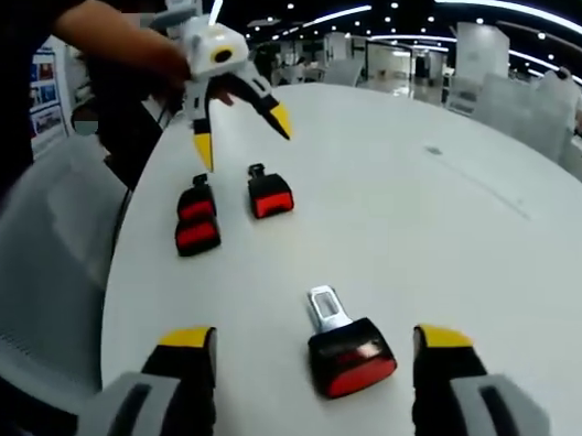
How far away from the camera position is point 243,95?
0.28 m

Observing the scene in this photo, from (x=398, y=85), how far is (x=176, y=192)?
6.02 meters

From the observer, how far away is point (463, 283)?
0.566 ft

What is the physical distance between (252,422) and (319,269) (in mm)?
146

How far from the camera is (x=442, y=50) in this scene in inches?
139.02

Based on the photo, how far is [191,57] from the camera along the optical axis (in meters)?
0.21

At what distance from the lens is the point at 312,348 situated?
13.3 cm

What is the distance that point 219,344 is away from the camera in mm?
161

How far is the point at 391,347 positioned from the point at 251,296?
0.12 metres

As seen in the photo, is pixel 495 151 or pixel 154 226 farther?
pixel 495 151

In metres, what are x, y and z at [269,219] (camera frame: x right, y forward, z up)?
(-0.026, 0.281, -0.002)

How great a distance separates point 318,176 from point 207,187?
0.543ft

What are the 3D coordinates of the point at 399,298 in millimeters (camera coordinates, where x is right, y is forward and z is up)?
(92, 175, -69)

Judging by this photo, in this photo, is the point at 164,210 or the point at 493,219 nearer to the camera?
the point at 493,219

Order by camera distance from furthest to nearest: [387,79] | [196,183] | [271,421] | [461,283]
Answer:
[387,79] > [196,183] > [461,283] > [271,421]

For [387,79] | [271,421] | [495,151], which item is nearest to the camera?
[271,421]

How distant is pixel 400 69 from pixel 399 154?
593.2 cm

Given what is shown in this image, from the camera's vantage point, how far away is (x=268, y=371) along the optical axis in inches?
5.55

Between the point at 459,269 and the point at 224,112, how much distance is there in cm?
100.2

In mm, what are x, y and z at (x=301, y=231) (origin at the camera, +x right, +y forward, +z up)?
(12, 258, -15)

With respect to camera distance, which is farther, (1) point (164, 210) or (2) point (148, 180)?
(2) point (148, 180)

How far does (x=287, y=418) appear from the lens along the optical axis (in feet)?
0.36

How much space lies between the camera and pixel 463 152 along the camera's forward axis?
0.42 metres
